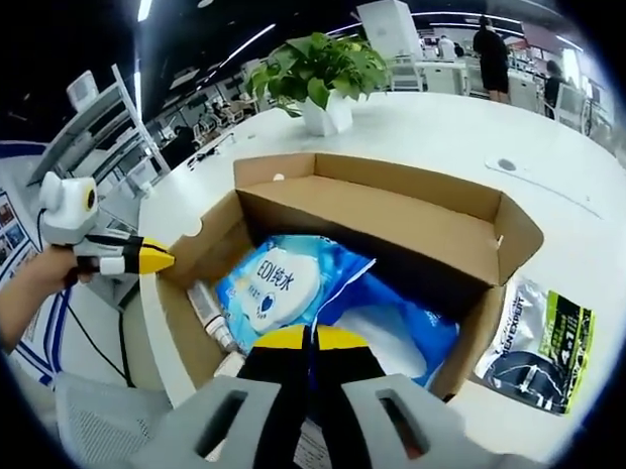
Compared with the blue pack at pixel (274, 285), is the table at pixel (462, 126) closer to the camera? no
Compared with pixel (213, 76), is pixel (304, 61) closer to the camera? yes
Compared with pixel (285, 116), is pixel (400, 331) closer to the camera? yes
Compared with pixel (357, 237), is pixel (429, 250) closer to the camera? yes
